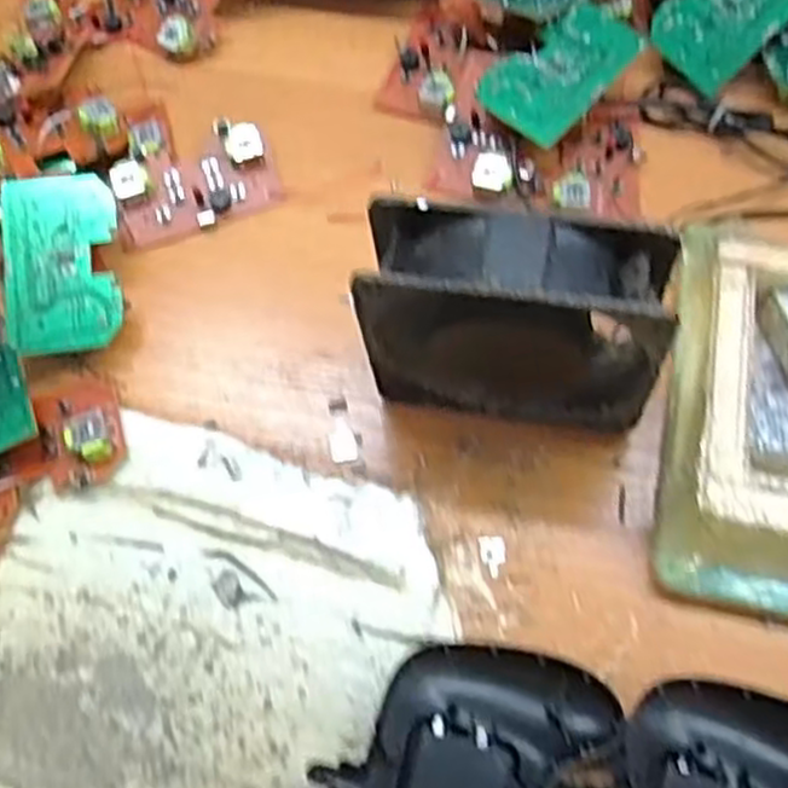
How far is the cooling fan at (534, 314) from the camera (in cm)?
37.3
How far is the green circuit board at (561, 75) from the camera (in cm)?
48.3
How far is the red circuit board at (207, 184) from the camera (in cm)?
48.7
